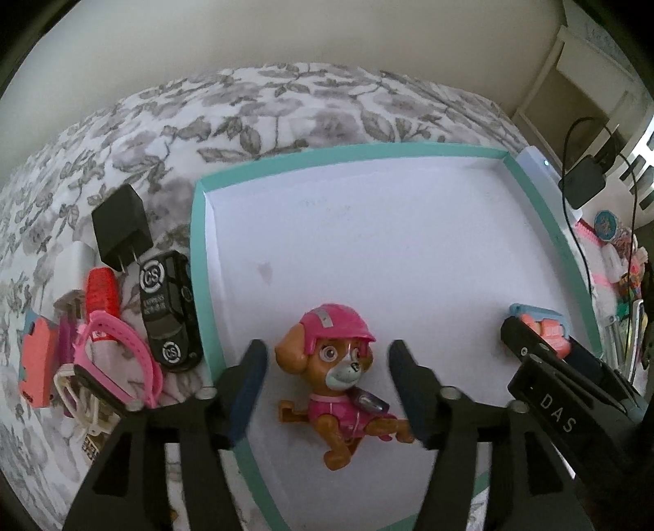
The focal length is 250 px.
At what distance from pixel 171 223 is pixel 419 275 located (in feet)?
0.58

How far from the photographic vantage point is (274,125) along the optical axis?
0.620 ft

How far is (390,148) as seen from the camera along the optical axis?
0.16 m

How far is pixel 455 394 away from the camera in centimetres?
7.1

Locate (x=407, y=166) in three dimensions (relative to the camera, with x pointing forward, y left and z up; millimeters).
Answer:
(179, -65, 91)

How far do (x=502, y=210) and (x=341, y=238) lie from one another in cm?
16.2

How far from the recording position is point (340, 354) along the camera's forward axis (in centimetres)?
10.1

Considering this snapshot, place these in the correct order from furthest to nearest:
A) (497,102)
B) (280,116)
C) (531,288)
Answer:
(497,102)
(280,116)
(531,288)

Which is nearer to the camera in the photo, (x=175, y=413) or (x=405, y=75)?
(x=175, y=413)

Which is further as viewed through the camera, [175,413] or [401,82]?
[401,82]

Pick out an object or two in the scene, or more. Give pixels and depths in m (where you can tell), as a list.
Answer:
- orange case (36, 363)
- pink-helmeted toy puppy (341, 383): 0.097 m
- black toy car (167, 311): 0.110 m
- pink band (119, 360)
- black charger (120, 229): 0.123 m
- teal-rimmed tray (199, 262): 0.118 m

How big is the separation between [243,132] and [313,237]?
0.12m

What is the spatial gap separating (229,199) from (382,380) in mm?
148

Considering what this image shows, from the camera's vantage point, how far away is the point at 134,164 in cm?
17.4

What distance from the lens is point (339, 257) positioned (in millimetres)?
152

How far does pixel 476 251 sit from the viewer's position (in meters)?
0.17

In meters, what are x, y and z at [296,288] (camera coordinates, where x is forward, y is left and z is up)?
(0.143, 0.017, -0.004)

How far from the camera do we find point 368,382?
127mm
